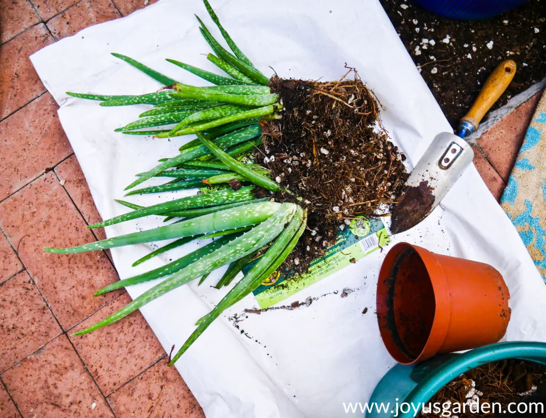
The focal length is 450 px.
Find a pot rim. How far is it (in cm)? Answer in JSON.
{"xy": [438, 301], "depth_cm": 58.0}
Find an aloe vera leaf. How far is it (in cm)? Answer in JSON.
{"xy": [185, 228], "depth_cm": 59.5}
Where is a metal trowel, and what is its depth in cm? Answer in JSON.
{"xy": [446, 158], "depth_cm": 69.0}
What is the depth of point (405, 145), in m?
0.751
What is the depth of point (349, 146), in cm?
68.4
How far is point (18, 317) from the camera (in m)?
0.782
